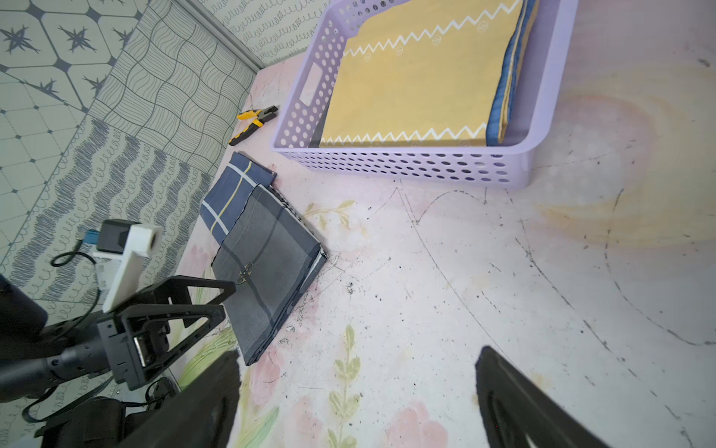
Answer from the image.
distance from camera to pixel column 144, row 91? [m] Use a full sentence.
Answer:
From the lens, pixel column 144, row 91 is about 0.577m away.
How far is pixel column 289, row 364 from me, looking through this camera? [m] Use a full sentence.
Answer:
Pixel column 289, row 364 appears at a camera distance of 0.335m.
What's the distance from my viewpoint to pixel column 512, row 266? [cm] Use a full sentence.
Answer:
The range from the camera to pixel column 512, row 266 is 22.6cm.
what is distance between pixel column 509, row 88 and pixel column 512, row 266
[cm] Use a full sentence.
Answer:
Measured point to point, pixel column 509, row 88 and pixel column 512, row 266 are 15.0cm apart.
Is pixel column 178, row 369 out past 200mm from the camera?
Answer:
yes
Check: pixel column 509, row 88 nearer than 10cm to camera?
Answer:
no
